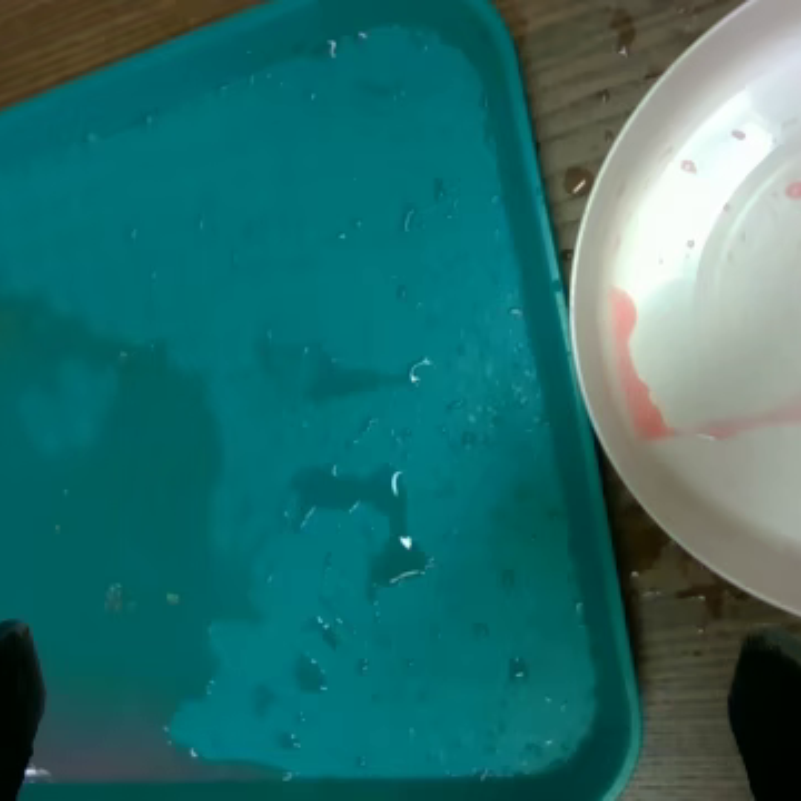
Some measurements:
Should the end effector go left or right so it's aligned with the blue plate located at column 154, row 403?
left

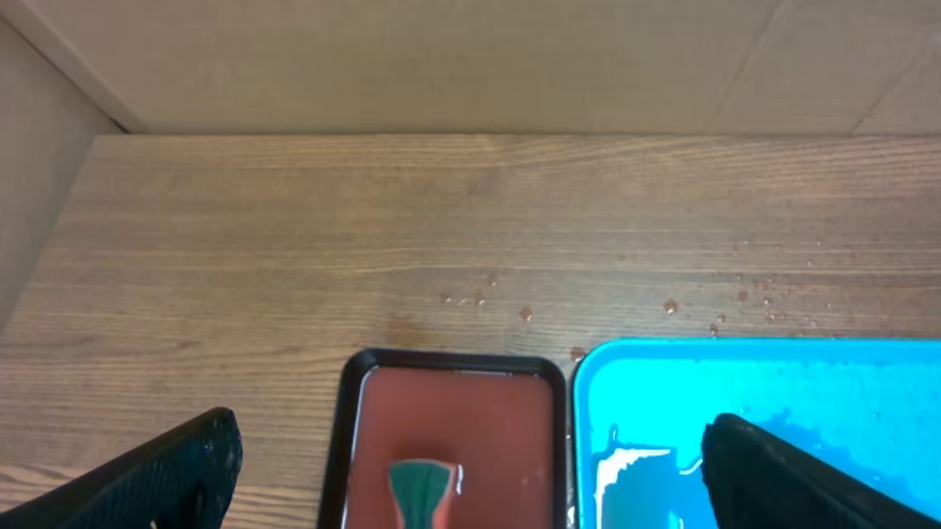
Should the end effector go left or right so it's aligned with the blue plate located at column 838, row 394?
right

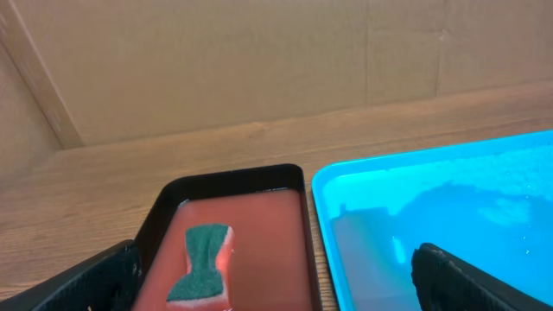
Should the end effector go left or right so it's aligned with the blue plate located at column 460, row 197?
right

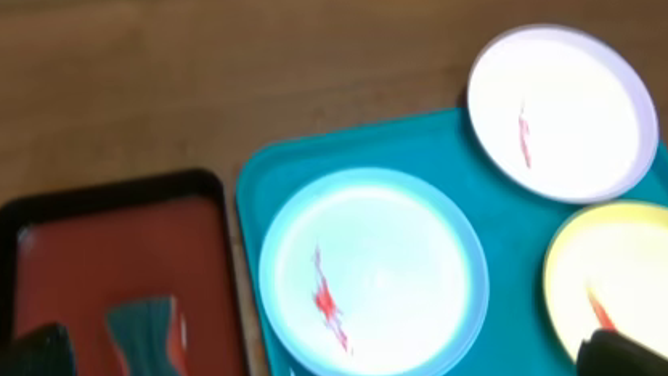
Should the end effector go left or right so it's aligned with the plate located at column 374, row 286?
right

